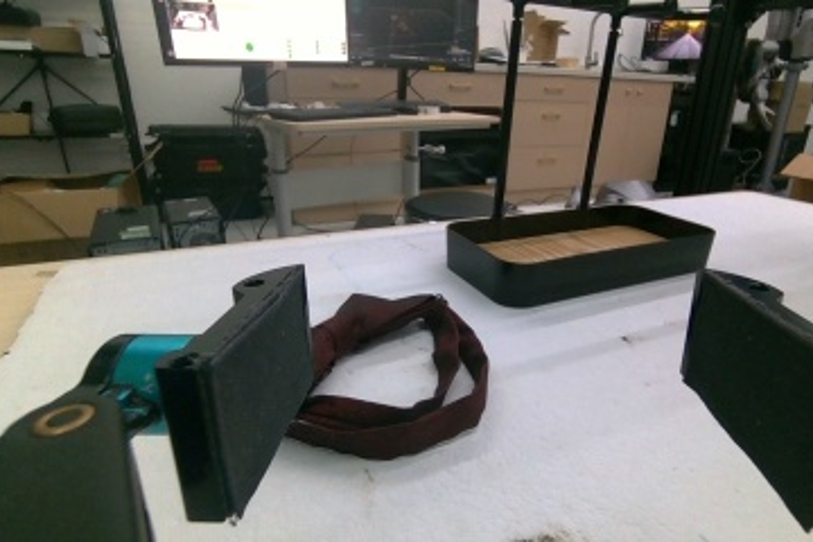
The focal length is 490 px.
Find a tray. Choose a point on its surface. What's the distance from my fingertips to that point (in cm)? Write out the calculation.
Where the fingertips would meet: at (491, 303), depth: about 11.4 cm
Tray: at (595, 263), depth: about 32.4 cm
Forward = object depth - fingertip depth = 32.4 - 11.4 = 21.0 cm
Right of the fingertips: about 8.6 cm
Down from the fingertips: about -1.3 cm
Total distance = sqrt(forward^2 + right^2 + down^2) = sqrt(21.0^2 + 8.6^2 + (-1.3)^2) = 22.7 cm
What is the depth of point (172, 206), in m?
1.642
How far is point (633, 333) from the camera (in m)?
0.285
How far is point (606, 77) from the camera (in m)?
0.394
